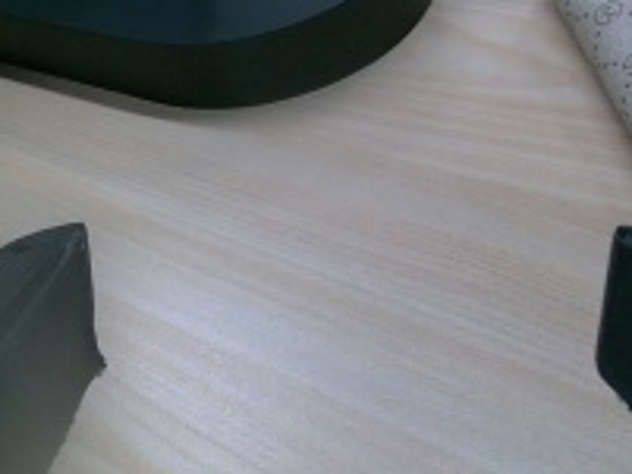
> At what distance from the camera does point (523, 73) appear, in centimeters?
Its depth is about 23 centimeters.
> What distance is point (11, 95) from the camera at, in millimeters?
The camera is 272 millimeters from point (11, 95).
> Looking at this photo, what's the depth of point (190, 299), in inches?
It's about 8 inches away.
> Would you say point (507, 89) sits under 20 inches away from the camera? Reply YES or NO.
YES
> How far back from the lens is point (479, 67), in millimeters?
236 millimeters from the camera.
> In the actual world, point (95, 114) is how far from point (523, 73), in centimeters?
Just about 16 centimeters.
